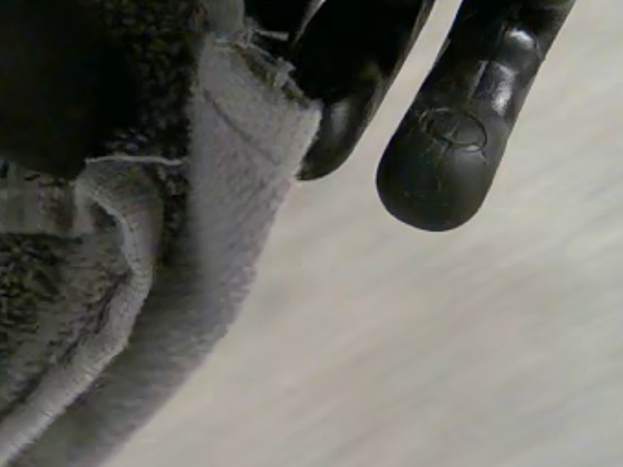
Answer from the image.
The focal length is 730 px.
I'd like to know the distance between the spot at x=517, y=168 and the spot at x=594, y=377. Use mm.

I get 150mm.

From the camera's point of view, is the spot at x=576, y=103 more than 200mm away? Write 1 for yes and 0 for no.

1

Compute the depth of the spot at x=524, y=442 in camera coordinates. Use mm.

514mm.

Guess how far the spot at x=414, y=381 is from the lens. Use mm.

Roughly 517mm.

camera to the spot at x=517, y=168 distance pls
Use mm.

521mm.

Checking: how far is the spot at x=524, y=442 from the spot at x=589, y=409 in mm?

Around 48mm.

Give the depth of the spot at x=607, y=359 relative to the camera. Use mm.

Approximately 518mm.

